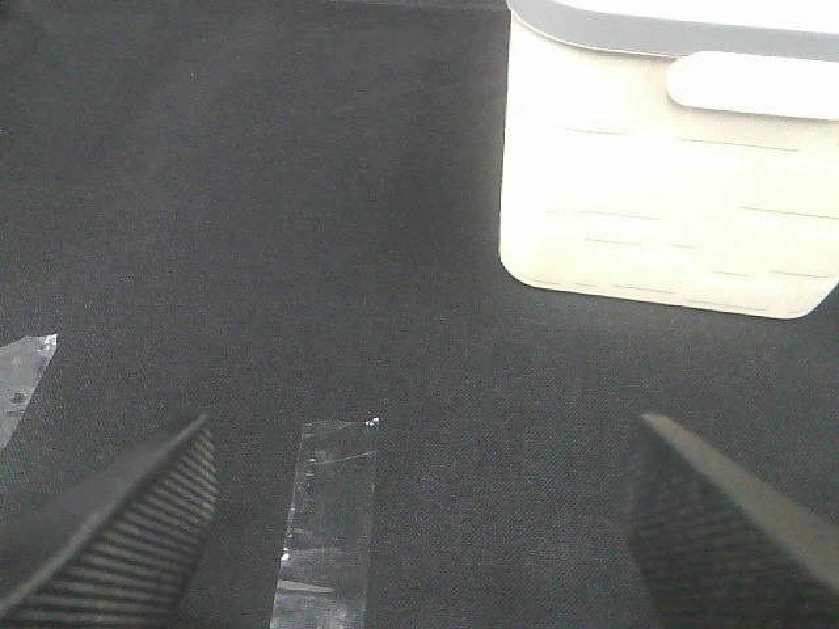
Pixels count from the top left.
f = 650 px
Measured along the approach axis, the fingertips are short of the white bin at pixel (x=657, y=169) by 9.3 in.
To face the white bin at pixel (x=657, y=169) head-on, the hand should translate 5.0 in to the right and 0.4 in up.
